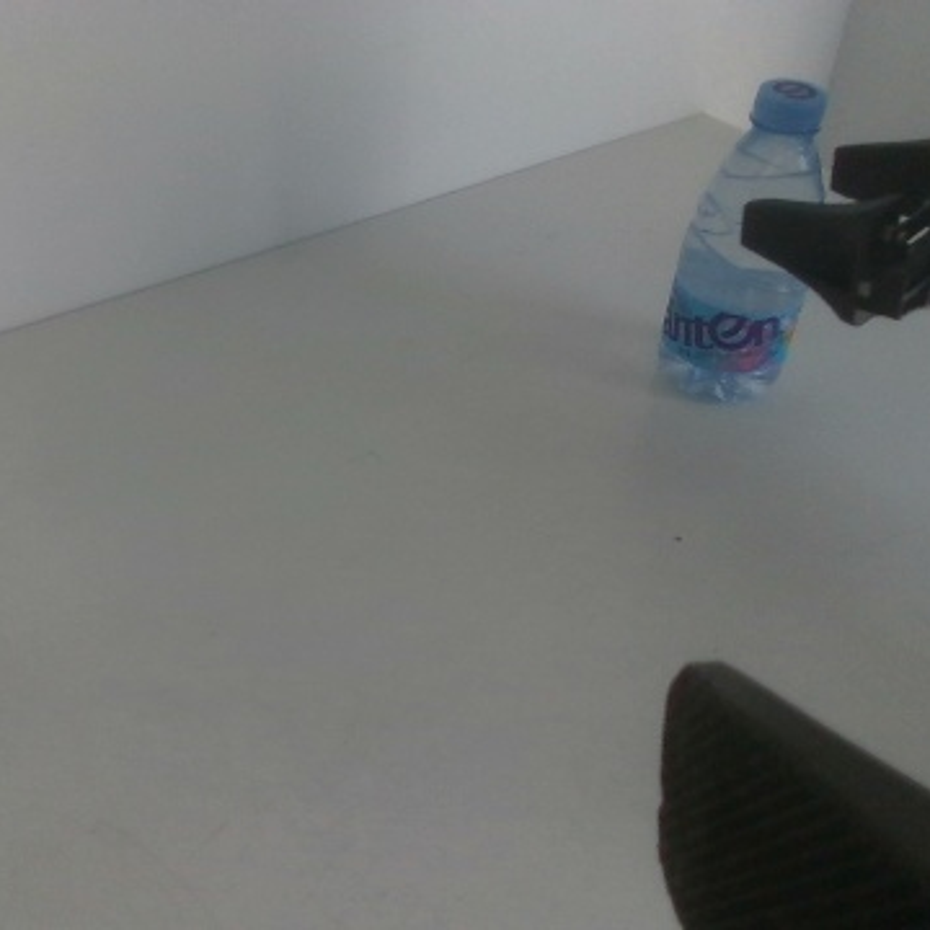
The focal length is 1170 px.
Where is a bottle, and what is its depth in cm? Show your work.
Pixel: (740, 259)
Opposite edges: (712, 397), (788, 81)
Size in pixels = √((788 - 712)² + (397 - 81)²) = 325 px
Real size ≈ 16.4 cm
Distance from the camera = focal length × real size / size in pixels = 1170 × 16.4 / 325 = 59.0 cm
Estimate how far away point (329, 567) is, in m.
0.55
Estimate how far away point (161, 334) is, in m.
0.70
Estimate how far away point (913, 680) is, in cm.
48.5
